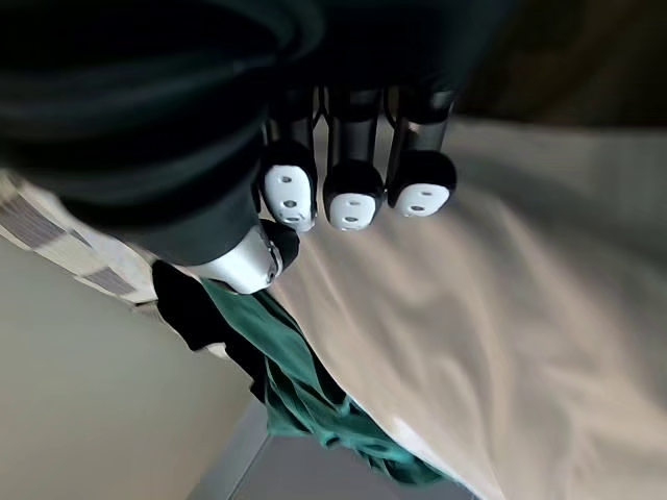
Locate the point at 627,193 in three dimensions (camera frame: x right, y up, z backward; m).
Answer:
(0.134, 0.031, -0.138)

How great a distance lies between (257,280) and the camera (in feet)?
0.36

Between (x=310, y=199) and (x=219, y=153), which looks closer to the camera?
(x=219, y=153)

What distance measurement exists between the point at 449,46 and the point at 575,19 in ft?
0.49

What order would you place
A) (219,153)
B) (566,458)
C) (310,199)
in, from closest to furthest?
(219,153) < (310,199) < (566,458)

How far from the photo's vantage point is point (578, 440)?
143 mm

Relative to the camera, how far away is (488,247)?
161 mm

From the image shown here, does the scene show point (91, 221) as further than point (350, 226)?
No

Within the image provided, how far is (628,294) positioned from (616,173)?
5.6 centimetres

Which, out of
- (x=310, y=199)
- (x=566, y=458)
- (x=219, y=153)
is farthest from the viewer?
(x=566, y=458)

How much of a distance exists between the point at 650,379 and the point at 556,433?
4.8 cm

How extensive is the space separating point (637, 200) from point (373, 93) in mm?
132

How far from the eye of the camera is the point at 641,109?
0.14 meters

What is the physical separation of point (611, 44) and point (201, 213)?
0.20 m

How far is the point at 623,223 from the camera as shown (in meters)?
0.13

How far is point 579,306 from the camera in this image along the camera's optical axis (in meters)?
0.14

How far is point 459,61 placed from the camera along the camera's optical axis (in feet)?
0.24

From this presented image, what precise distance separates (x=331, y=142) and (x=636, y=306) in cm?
13.9

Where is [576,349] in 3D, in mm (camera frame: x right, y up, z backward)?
(112, -39, -139)

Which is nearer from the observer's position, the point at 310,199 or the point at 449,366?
the point at 310,199

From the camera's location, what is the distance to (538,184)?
15.6 centimetres

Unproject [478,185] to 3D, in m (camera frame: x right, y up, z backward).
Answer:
(0.085, 0.043, -0.175)

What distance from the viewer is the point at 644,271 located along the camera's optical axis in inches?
5.00
